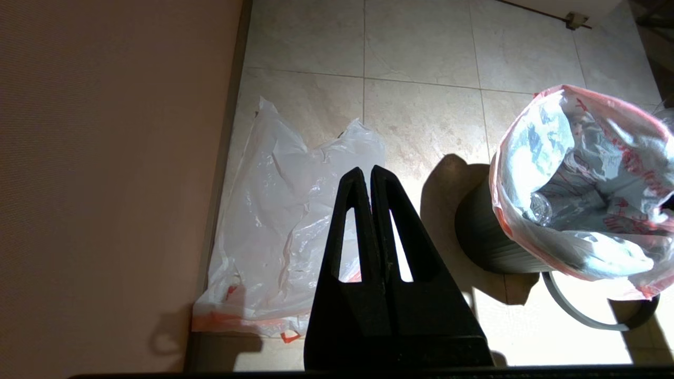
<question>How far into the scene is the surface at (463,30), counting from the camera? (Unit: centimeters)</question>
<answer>~95.4 cm</answer>
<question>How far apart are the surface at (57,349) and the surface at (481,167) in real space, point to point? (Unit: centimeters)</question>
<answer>~80.3 cm</answer>
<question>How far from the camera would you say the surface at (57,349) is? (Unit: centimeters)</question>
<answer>~24.7 cm</answer>
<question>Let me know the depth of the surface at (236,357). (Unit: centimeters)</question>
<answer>~62.6 cm</answer>
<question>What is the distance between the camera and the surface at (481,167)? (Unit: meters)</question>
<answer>~0.809 m</answer>
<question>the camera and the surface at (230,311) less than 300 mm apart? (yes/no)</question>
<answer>No</answer>
